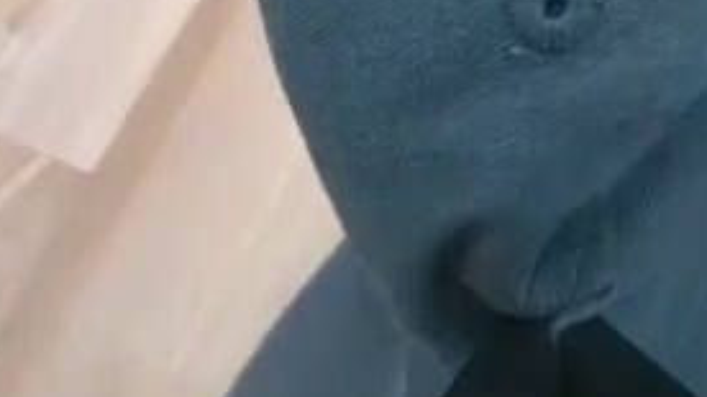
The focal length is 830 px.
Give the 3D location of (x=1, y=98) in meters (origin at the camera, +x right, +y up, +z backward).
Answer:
(-0.113, 0.033, -0.289)

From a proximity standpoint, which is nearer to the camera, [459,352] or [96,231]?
[459,352]

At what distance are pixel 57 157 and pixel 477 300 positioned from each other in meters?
0.210

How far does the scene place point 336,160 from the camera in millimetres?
100

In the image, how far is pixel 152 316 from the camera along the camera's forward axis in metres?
0.267

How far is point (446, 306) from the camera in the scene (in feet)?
0.350

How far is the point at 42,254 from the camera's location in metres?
0.272

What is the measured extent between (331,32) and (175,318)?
188 millimetres

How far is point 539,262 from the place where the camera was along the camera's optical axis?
10.2 cm

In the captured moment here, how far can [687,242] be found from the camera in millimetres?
106

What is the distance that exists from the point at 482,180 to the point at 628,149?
0.064 ft

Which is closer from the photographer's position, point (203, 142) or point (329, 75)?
point (329, 75)

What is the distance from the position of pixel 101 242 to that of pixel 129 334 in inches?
1.22

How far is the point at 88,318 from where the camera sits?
266 millimetres

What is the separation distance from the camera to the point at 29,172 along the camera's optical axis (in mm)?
281

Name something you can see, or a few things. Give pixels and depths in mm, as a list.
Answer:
- eyelet (549, 1): 93 mm

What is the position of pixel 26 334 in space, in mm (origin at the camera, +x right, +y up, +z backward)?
(-96, -41, -263)
